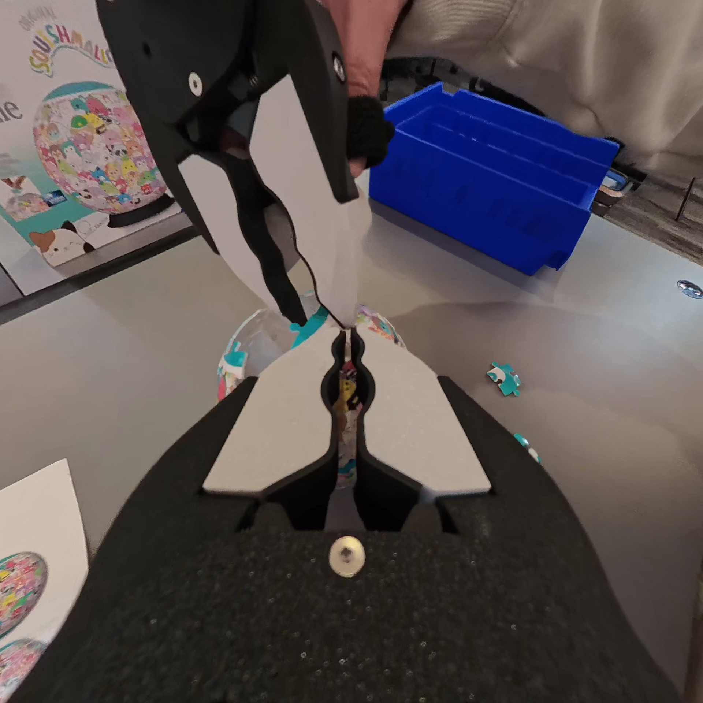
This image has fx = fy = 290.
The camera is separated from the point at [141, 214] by 35.6 centimetres.
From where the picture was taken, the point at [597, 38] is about 14.4 centimetres away.
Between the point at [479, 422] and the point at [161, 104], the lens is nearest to the point at [479, 422].
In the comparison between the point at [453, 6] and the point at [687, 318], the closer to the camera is the point at [453, 6].
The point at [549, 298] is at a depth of 37.7 centimetres.
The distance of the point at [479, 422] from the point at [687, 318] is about 50.6 centimetres.
